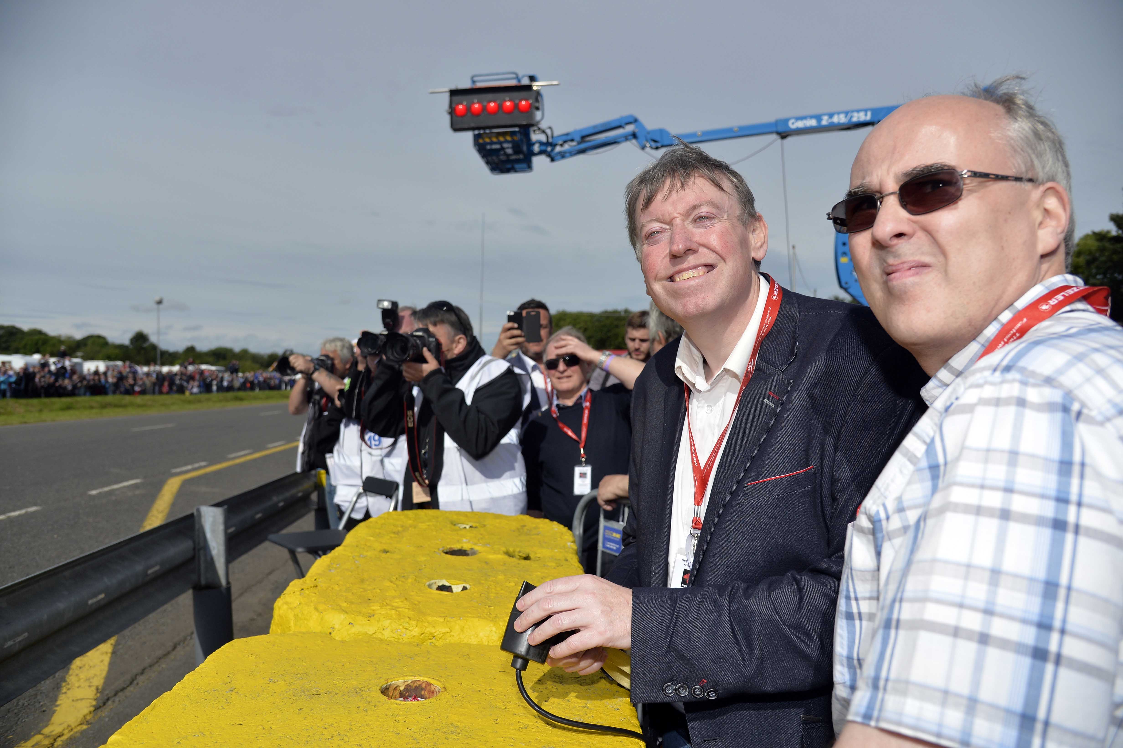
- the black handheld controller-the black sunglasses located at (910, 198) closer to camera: the black sunglasses
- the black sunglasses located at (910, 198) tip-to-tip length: 0.205m
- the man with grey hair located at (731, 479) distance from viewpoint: 1.097m
